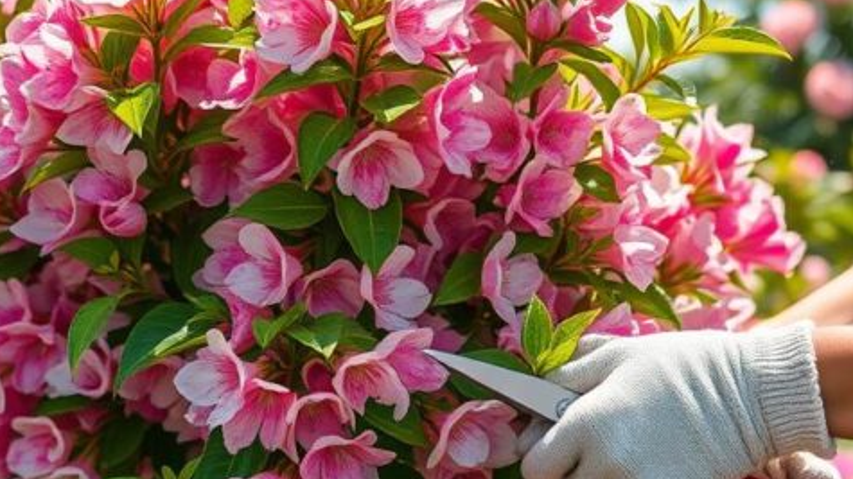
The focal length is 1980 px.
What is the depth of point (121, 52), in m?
0.81
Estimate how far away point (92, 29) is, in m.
0.82
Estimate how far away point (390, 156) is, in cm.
81.0
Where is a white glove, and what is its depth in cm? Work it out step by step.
Location: (679, 420)
Edge pixels: (521, 469), (816, 381)
Span in pixels = √((816 − 521)² + (469 − 381)²) = 308 px
Actual span ≈ 12.7 cm
Depth = focal length × actual span / span in pixels = 1980 × 12.7 / 308 = 81.6 cm
